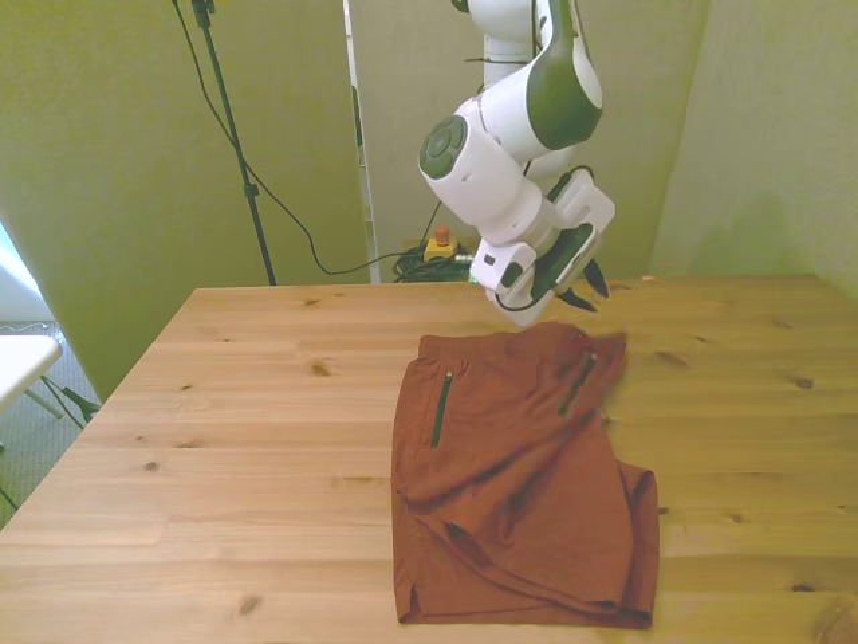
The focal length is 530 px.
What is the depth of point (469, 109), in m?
0.591
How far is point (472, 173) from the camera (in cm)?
54.1
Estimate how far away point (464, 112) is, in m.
0.584
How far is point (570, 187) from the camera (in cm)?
64.9
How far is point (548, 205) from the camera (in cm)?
61.3
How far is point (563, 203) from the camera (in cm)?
64.7
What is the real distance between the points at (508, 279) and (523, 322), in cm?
8.0
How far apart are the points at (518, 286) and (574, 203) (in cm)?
12.2
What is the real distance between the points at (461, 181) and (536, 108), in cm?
10.9
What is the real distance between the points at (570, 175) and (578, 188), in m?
0.019
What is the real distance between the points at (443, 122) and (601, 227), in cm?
25.2
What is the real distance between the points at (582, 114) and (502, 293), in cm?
21.1
